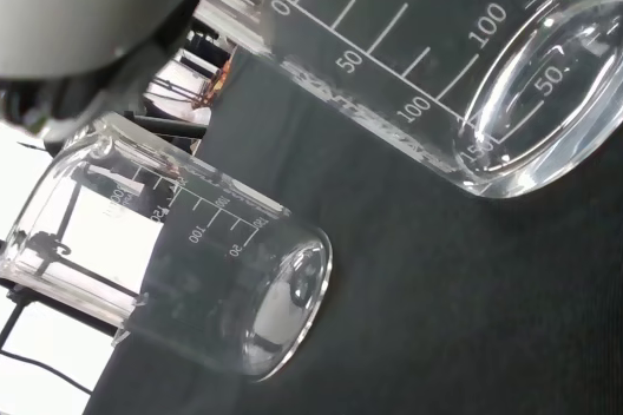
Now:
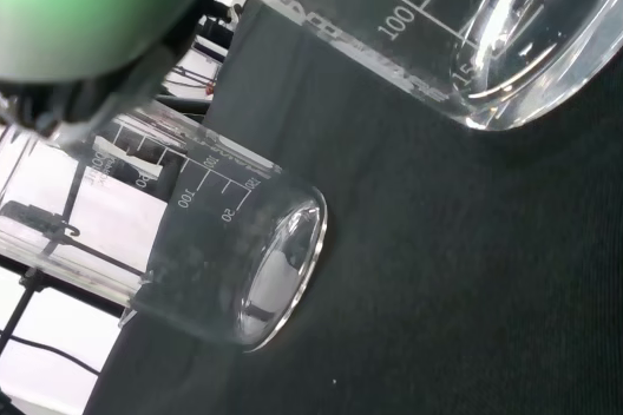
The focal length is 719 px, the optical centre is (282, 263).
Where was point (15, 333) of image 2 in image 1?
[5, 347]
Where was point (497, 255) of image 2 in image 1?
[497, 312]
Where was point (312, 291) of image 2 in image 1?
[318, 328]
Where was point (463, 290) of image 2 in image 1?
[465, 341]
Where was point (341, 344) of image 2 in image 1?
[349, 382]
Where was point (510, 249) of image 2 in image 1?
[509, 308]
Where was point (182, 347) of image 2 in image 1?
[183, 371]
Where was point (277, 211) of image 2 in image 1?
[281, 248]
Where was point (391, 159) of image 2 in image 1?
[395, 210]
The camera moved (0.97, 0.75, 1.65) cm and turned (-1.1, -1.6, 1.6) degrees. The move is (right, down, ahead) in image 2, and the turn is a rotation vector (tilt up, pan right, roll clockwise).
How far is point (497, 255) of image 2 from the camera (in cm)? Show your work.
Match in image 1: (497, 312)
Lens distortion: small
With the camera's turn undone = (497, 312) rotated by (1.1, 1.6, -1.6) degrees = (520, 292)
Parallax in y = 292 - 255 = 37 px
Pixels from centre = 292 - 263 = 29 px
Depth = (focal length × move down - pixels from centre × move ahead) / parallax = (719 × 0.75 - 29 × 1.65) / 37 = (539.25 - 47.85) / 37 = 491.4 / 37 = 13.3 cm
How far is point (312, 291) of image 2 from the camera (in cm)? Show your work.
Match in image 1: (318, 328)
Lens distortion: small
With the camera's turn undone = (318, 328) rotated by (1.1, 1.6, -1.6) degrees = (340, 313)
Parallax in x = 340 - 312 = 28 px
Pixels from centre = 340 - 282 = 58 px
Depth = (focal length × move right - pixels from centre × move ahead) / parallax = (719 × 0.97 - 58 × 1.65) / 28 = (697.43 - 95.7) / 28 = 601.73 / 28 = 21.5 cm
